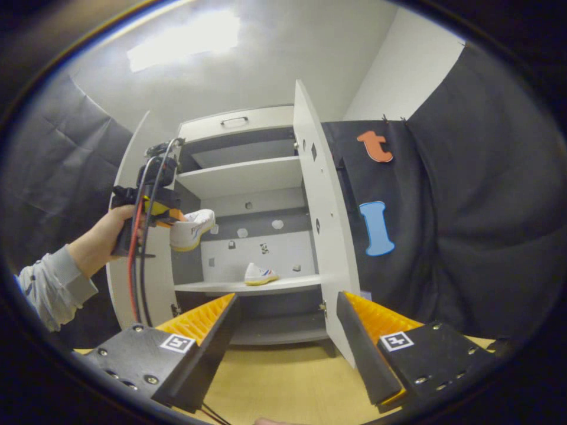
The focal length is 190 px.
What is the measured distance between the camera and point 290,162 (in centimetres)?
67.1

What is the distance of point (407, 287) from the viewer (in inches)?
30.96

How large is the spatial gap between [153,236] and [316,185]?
479mm

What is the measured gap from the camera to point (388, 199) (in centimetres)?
92.3

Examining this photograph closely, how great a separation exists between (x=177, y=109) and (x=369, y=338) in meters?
2.47

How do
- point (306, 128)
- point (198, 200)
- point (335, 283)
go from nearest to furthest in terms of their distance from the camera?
point (335, 283), point (306, 128), point (198, 200)

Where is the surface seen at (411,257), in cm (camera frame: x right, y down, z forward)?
(68.5, 27.1, 82.1)

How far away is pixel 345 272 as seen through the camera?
10.64 inches

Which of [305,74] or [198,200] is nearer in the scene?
[198,200]

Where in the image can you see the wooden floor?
(287, 378)

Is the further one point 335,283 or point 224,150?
point 224,150

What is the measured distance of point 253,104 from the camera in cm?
183.8

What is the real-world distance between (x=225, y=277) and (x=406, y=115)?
67.45 inches

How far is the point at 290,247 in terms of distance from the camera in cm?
80.8

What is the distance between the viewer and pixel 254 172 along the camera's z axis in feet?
2.33

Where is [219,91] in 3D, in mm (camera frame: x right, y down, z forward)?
(-695, -1475, 1557)

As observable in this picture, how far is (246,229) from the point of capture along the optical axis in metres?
0.84

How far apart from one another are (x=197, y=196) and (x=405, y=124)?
148.5 cm
